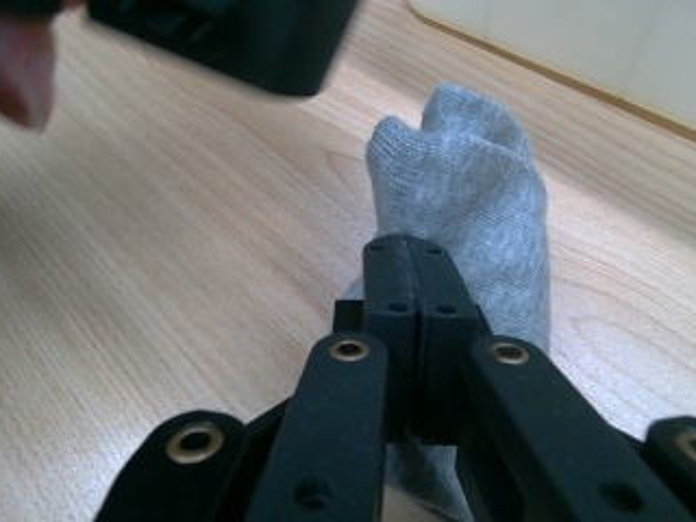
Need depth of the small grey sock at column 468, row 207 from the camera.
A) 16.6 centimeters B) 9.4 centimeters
B) 9.4 centimeters
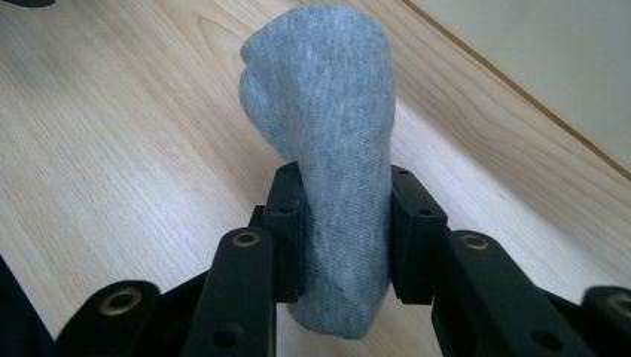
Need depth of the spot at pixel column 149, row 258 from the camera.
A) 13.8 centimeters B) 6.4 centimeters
A) 13.8 centimeters
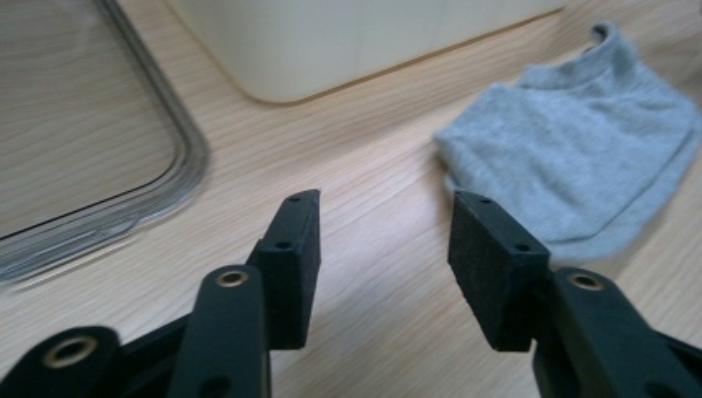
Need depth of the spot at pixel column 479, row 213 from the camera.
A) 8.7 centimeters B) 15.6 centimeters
A) 8.7 centimeters
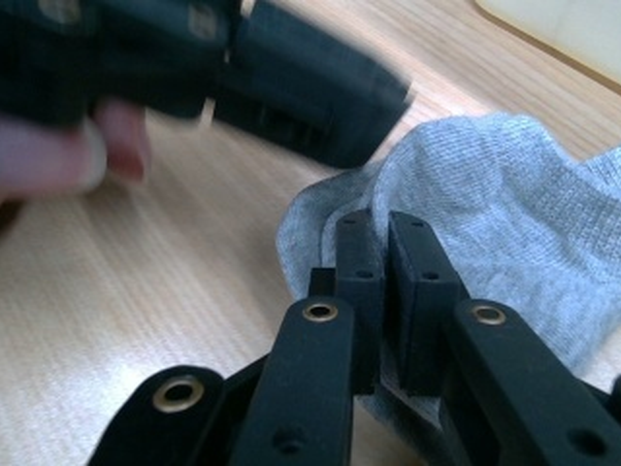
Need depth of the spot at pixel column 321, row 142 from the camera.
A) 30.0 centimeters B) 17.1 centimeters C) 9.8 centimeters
C) 9.8 centimeters
